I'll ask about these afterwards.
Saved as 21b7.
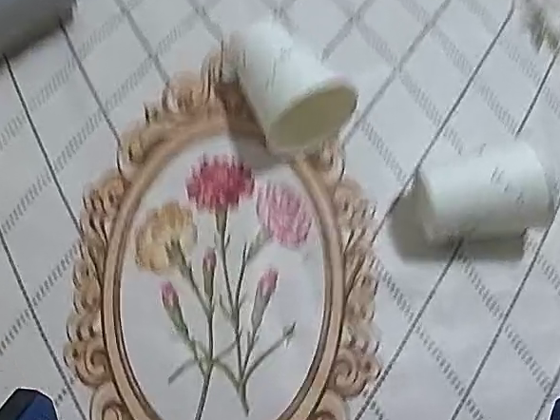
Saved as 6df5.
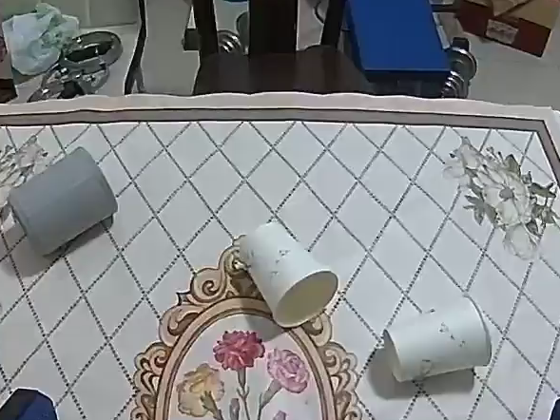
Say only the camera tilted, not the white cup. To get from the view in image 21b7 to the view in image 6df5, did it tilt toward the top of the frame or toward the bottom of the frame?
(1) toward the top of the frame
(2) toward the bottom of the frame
(1) toward the top of the frame
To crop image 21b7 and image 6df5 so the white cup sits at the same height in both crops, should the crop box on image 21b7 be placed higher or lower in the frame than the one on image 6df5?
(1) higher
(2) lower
(1) higher
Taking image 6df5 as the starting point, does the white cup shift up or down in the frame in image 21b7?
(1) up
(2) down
(1) up
